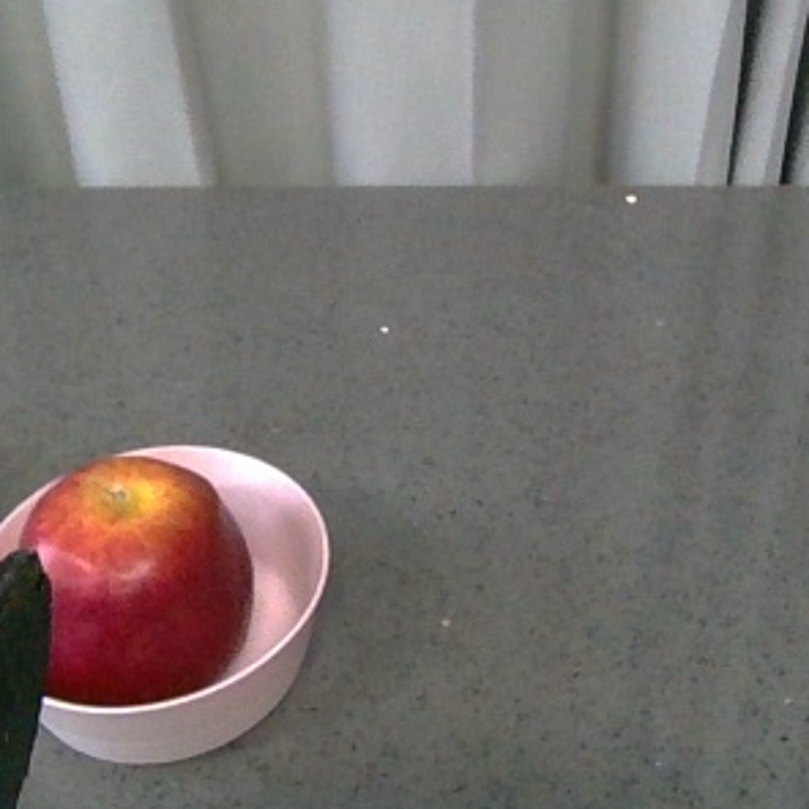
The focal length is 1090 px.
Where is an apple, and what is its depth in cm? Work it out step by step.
Location: (140, 545)
Edges: (118, 454), (162, 699)
Apparent span = √((162 - 118)² + (699 - 454)²) = 249 px
Physical span ≈ 8.1 cm
Distance from the camera = focal length · physical span / apparent span = 1090 · 8.1 / 249 = 35.5 cm
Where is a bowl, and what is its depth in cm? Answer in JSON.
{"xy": [274, 509], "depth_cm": 40.1}
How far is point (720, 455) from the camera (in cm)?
48.4
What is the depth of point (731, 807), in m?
0.34
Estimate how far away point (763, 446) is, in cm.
48.8
